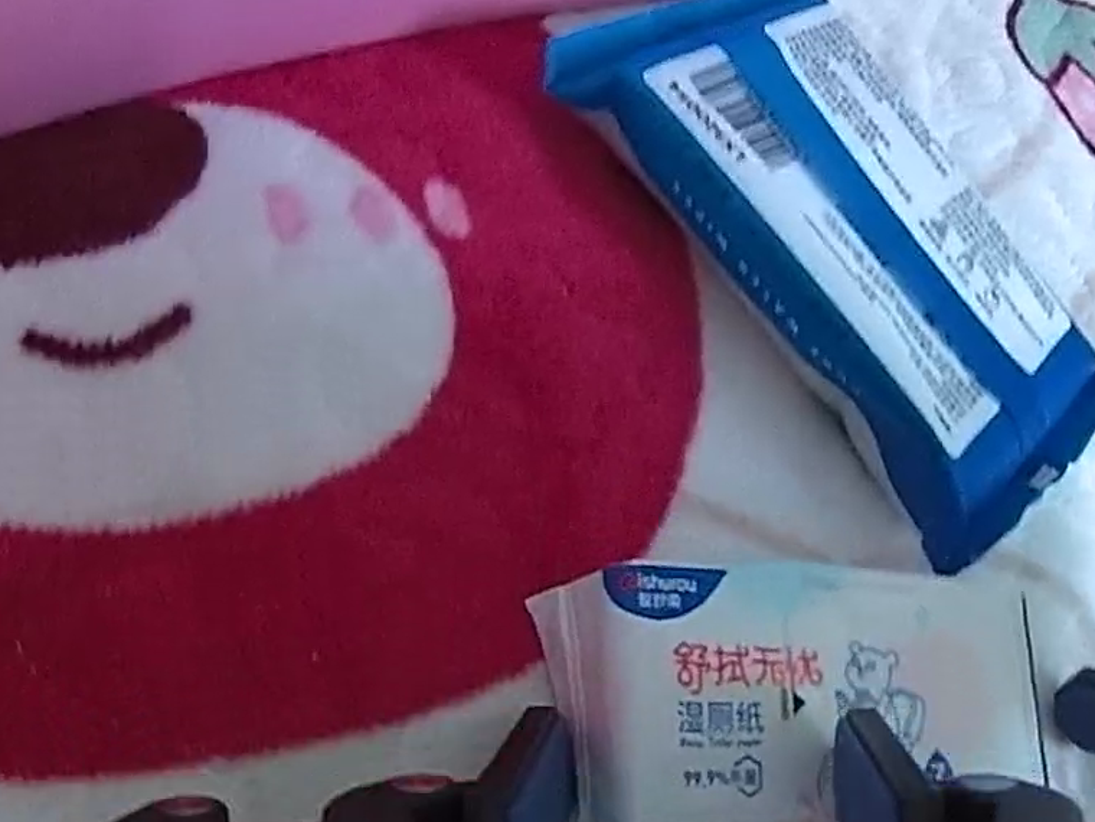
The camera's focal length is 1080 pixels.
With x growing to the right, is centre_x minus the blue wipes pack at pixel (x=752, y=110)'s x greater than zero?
no

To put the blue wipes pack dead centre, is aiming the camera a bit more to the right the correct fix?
yes

